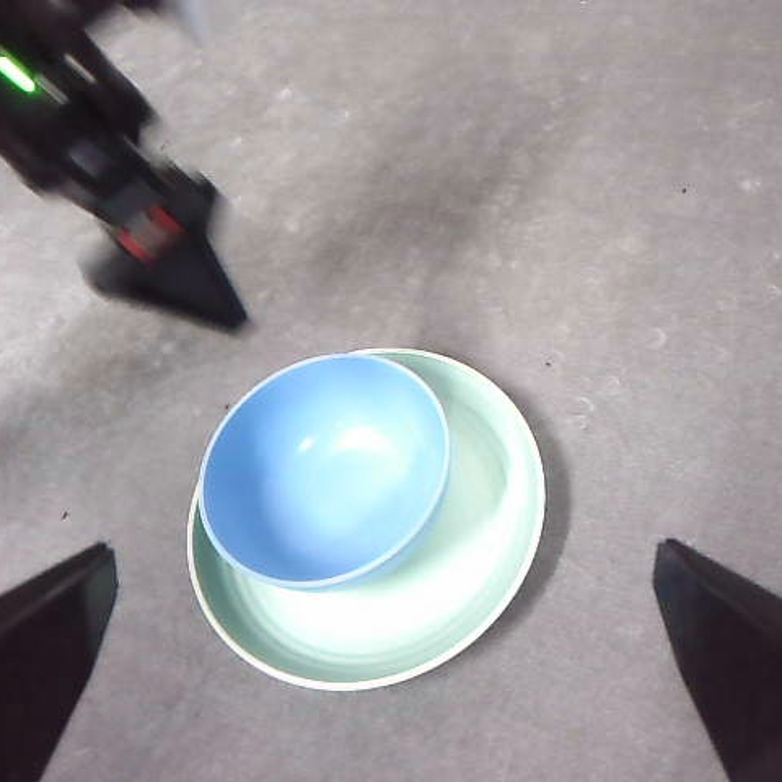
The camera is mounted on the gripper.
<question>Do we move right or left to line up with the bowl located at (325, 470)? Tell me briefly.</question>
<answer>Hmm, left.</answer>
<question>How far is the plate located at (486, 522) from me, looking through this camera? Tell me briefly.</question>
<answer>The depth is 15.7 in.</answer>
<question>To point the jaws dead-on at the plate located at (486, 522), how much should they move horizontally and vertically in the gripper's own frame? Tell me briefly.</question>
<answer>It's 2.2 in right and 5.5 in down.</answer>
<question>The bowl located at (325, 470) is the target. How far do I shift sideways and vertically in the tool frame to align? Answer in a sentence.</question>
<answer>It's 1.4 in left and 5.2 in down in the gripper's frame.</answer>
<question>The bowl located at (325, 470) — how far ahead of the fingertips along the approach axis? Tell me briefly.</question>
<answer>11.4 in along the approach axis.</answer>
